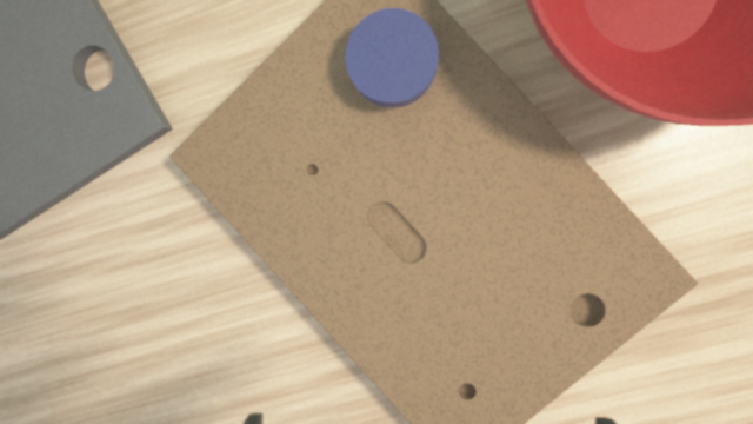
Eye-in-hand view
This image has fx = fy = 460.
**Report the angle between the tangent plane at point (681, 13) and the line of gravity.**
90 degrees

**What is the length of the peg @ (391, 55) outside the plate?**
1.4 centimeters

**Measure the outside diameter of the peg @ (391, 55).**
4.1 centimeters

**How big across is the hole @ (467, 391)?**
0.8 centimeters

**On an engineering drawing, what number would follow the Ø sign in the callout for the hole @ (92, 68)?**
2.3 centimeters

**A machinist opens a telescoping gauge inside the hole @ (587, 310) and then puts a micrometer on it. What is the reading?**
1.6 centimeters

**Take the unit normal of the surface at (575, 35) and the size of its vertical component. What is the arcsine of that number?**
46 degrees

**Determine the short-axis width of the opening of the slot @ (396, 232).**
1.5 centimeters

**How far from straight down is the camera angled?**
7 degrees

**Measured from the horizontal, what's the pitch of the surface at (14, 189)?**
0 degrees

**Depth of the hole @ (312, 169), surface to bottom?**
0.4 centimeters

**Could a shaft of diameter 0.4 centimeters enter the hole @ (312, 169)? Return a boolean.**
true

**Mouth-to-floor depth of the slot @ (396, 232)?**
0.3 centimeters

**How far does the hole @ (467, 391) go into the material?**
0.7 centimeters

